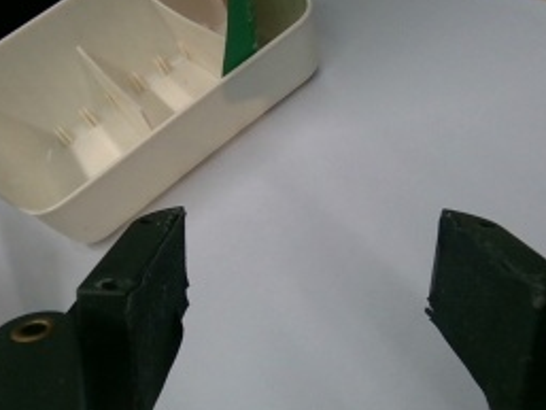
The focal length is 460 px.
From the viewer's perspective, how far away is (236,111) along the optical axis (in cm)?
30.2

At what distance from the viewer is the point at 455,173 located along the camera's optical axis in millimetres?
247

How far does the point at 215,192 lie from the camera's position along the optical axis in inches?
11.82

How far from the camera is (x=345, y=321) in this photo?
220 mm

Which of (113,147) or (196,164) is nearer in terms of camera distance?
(196,164)

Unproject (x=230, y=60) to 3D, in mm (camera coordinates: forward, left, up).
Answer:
(275, 26, 86)

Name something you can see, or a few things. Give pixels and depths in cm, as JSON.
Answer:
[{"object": "box", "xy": [207, 130], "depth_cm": 29.6}]

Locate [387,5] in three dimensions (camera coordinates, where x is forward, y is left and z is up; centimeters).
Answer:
(36.1, -8.9, 15.6)

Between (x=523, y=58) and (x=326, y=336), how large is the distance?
206mm

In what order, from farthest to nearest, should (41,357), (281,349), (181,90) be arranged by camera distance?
(181,90), (281,349), (41,357)

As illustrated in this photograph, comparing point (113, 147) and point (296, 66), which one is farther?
point (113, 147)

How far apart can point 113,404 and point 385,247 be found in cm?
18.3

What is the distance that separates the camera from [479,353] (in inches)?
3.27

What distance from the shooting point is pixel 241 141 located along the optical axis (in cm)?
32.0

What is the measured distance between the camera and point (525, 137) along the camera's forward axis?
246 millimetres

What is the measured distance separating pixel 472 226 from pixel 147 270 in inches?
2.44

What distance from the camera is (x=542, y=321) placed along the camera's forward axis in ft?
0.223

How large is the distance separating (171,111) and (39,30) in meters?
0.108
